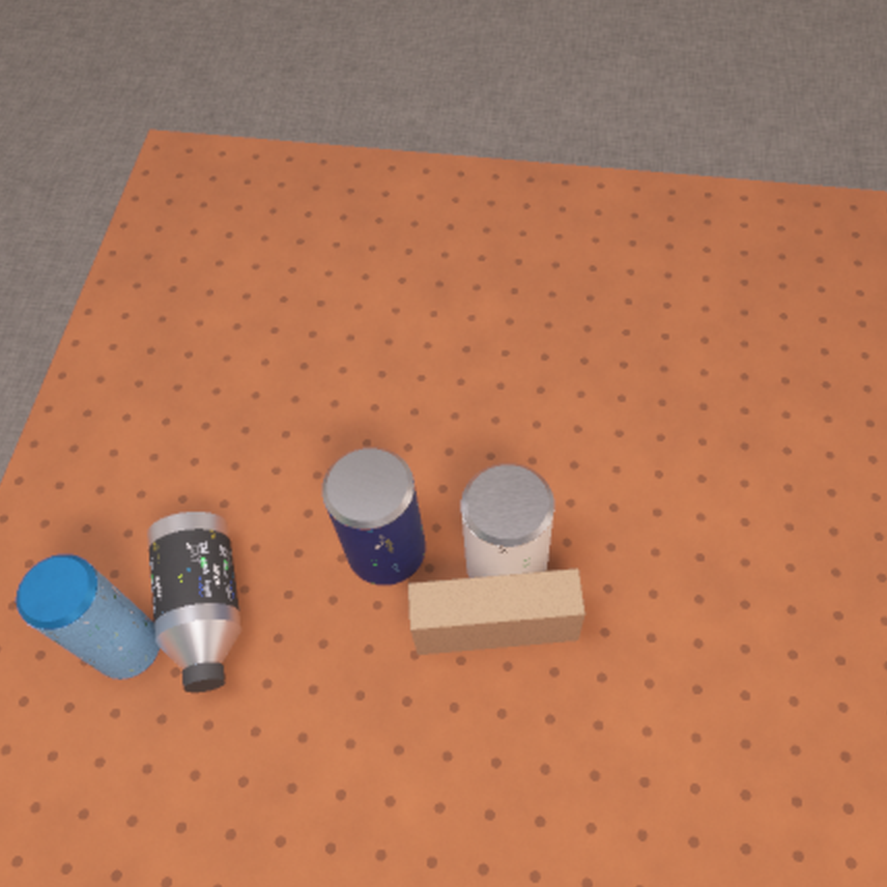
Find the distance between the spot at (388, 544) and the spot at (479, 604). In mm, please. 80
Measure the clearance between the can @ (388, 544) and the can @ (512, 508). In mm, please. 35
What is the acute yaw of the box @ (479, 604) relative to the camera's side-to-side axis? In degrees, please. 4
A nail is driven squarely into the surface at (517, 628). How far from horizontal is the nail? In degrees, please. 1
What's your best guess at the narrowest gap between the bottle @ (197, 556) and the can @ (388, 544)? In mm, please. 87
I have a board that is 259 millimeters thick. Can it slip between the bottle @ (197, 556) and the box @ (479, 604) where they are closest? No
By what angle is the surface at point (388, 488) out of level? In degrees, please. 0
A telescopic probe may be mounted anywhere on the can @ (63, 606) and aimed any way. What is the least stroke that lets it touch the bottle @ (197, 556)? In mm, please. 6
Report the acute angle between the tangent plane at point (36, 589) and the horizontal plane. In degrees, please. 1
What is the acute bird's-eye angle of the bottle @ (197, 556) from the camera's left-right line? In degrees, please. 77
